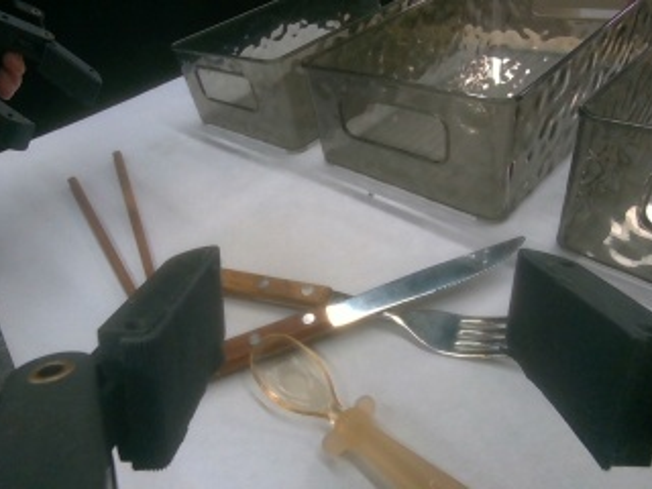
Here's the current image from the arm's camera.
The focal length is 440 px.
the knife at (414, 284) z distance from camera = 8.7 inches
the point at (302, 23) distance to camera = 19.8 inches
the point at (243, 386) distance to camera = 8.1 inches
